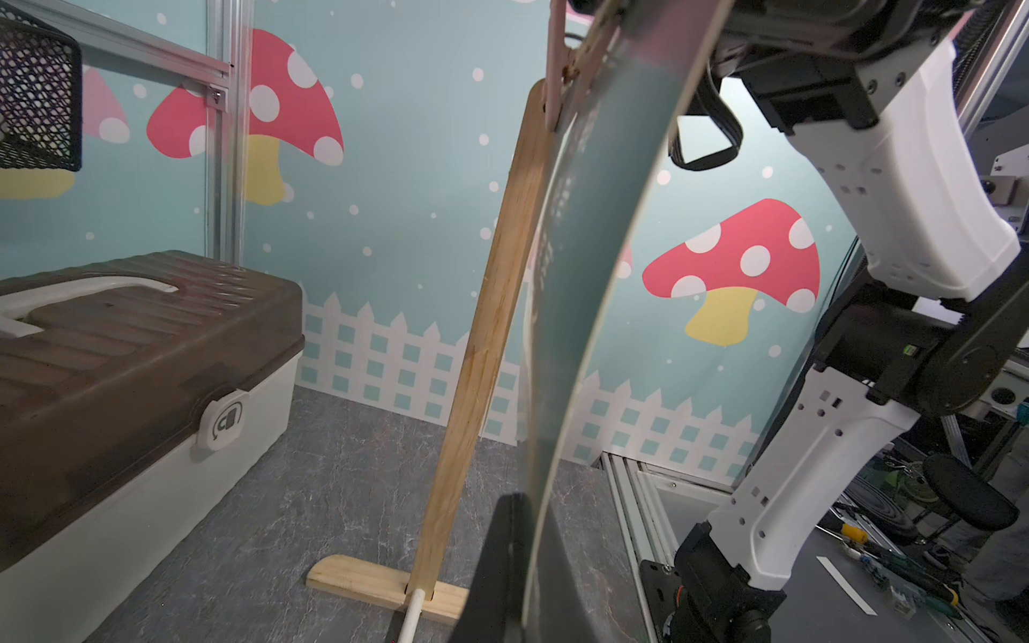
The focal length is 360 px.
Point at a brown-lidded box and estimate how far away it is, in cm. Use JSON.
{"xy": [139, 344], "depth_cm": 27.9}
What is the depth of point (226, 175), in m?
0.551
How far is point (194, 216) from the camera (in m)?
0.544
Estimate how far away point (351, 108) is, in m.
0.539
